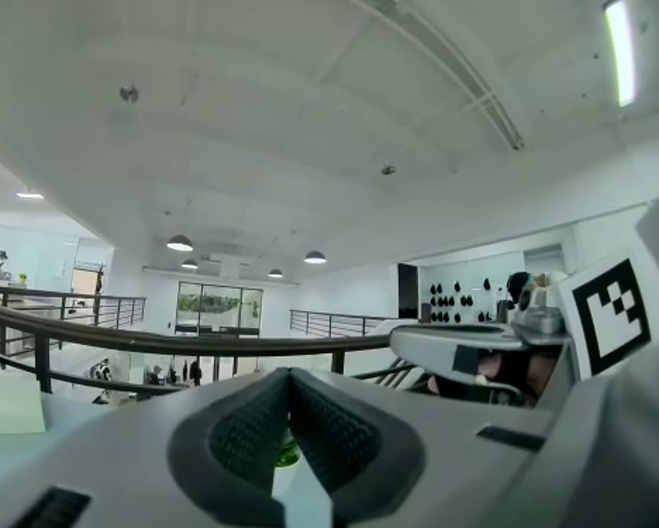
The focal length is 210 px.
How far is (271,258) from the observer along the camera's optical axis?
7477 millimetres

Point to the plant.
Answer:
[285,452]

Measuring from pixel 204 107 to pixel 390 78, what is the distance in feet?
7.71

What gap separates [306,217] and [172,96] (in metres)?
3.85

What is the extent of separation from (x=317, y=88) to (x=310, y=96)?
15.3 centimetres

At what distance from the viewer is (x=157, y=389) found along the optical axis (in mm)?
602

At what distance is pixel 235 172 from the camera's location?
11.623 ft

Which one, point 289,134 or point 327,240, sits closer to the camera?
point 289,134

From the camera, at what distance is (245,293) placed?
777.0 cm

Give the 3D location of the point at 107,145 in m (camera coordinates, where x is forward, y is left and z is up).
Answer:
(1.908, 3.311, 1.906)

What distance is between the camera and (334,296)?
21.547 ft

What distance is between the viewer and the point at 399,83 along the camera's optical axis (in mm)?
2050

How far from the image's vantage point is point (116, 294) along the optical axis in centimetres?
367.2

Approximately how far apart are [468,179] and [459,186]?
0.613ft

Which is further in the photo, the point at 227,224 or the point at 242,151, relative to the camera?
the point at 227,224

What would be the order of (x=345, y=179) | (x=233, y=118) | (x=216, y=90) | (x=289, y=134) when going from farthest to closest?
(x=345, y=179)
(x=289, y=134)
(x=233, y=118)
(x=216, y=90)

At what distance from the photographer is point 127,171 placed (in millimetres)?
2761

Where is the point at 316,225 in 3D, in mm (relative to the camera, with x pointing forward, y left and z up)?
(5744, 349, 1039)
